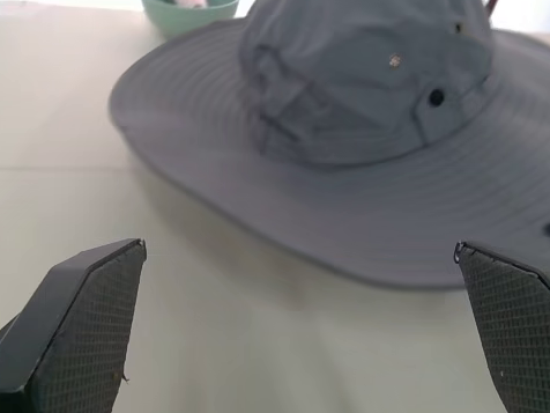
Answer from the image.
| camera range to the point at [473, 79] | 25.6 cm |
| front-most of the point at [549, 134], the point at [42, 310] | the point at [42, 310] |
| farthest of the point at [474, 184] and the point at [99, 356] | the point at [474, 184] |
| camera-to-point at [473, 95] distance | 25.8 cm |
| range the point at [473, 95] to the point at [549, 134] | 4.5 cm |
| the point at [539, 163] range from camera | 22.9 cm |
